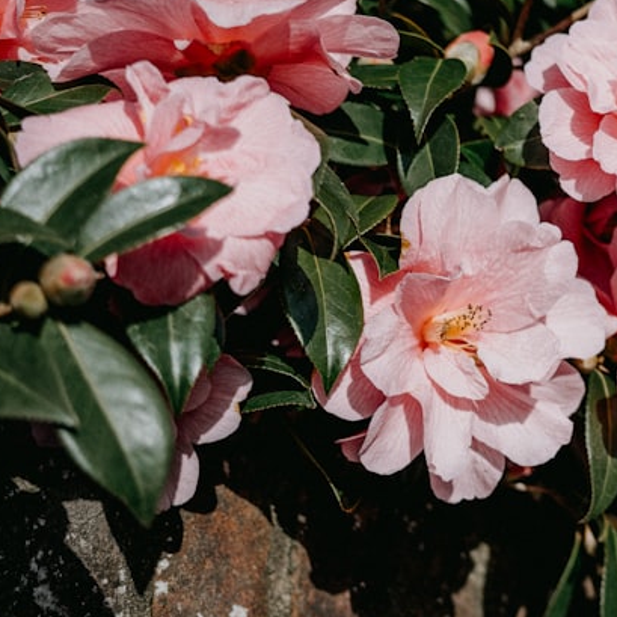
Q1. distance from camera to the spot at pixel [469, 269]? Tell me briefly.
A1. From the lens, the spot at pixel [469, 269] is about 0.645 m away.

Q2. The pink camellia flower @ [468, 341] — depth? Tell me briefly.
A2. From the viewpoint of this photo, the pink camellia flower @ [468, 341] is 0.651 m away.

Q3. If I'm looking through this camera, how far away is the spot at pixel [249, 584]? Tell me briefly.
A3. From the viewpoint of this photo, the spot at pixel [249, 584] is 0.720 m away.

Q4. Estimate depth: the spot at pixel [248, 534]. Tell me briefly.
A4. The distance from the camera to the spot at pixel [248, 534] is 0.721 m.

